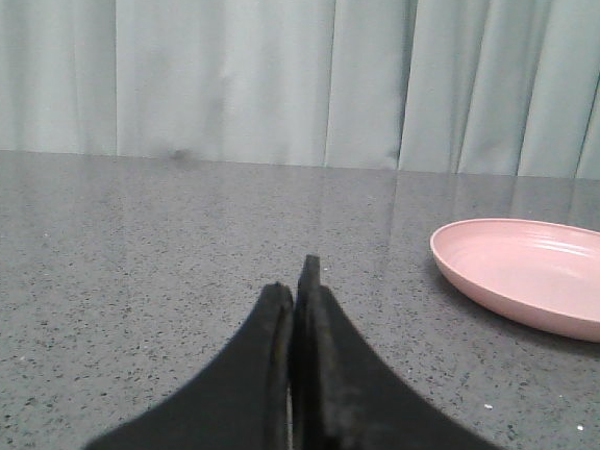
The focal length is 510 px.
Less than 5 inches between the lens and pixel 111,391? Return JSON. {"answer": false}
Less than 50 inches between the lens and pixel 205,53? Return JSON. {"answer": true}
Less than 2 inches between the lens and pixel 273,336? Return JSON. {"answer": false}
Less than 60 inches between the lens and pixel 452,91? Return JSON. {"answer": true}
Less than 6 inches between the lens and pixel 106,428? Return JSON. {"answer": false}
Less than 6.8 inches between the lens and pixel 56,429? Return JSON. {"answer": false}
